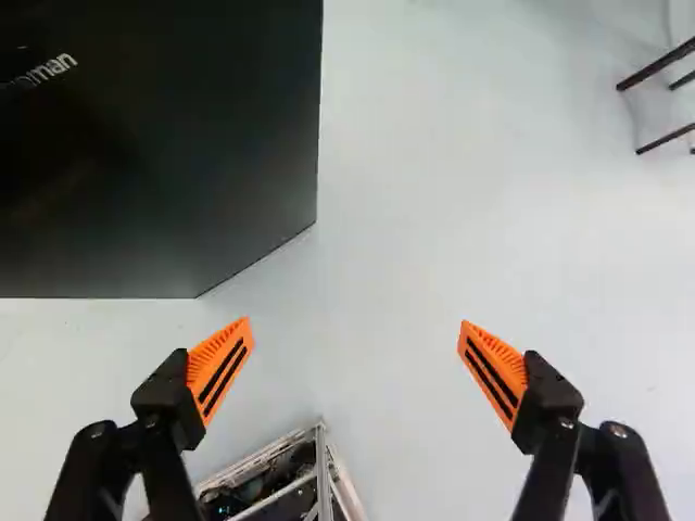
At what distance from the camera does the spot at pixel 609,443 appear? Use cm.
about 9.5 cm
Work out how far the spot at pixel 518,94 is from the camera's viewpoint. Use cm.
about 112.2 cm
camera to the spot at pixel 291,140 distance pls
Use cm.
about 38.6 cm
Which one is farther, camera-wise: the spot at pixel 422,90 or the spot at pixel 628,464?
the spot at pixel 422,90
What's the range from the camera to the spot at pixel 553,307? Use cm.
about 102.6 cm
